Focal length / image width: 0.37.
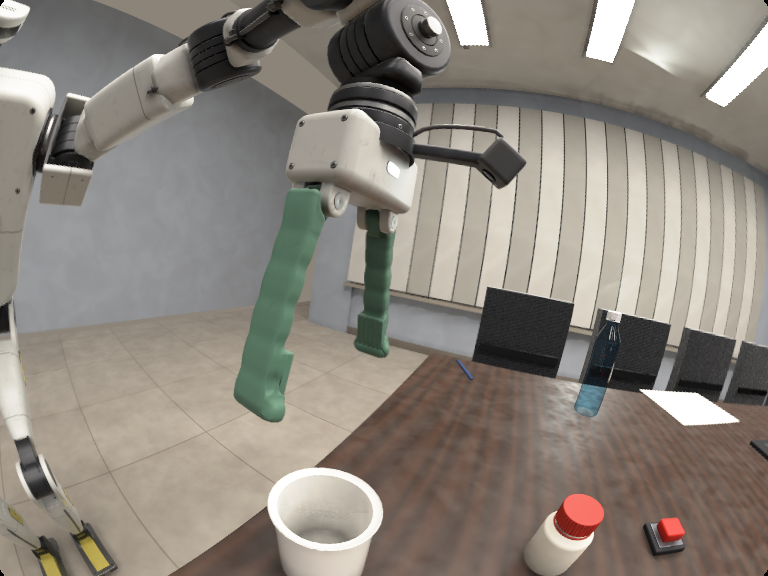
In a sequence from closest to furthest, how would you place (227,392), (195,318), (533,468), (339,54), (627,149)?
(339,54) < (533,468) < (227,392) < (627,149) < (195,318)

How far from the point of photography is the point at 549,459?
1.198 ft

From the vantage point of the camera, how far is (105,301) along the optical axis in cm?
196.6

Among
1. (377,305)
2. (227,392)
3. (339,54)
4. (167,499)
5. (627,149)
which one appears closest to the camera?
(339,54)

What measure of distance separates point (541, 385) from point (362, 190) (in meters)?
0.780

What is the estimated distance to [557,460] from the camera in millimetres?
360

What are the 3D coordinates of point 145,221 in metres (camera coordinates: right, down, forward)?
(-2.567, -0.716, 2.285)

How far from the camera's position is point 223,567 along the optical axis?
0.138 meters

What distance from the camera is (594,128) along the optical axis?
7.185ft

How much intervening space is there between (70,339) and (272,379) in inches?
119.39

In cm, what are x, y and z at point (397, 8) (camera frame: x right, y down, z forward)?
(0.9, -18.4, 12.5)

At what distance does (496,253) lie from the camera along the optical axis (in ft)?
9.013

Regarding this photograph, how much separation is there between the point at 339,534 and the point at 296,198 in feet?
1.010

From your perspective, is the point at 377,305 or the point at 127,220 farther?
the point at 127,220

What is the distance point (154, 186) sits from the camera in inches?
89.80

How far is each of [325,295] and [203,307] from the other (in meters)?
1.665

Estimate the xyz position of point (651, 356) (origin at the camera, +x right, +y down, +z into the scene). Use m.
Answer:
(1.447, 0.371, 1.043)

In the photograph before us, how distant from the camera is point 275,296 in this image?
0.137m

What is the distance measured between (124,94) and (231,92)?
3.756 m

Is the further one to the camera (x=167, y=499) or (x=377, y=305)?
(x=167, y=499)

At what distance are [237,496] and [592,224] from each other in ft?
11.232

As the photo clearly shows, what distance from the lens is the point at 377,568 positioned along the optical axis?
7.06 inches

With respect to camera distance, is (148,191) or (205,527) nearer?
(205,527)
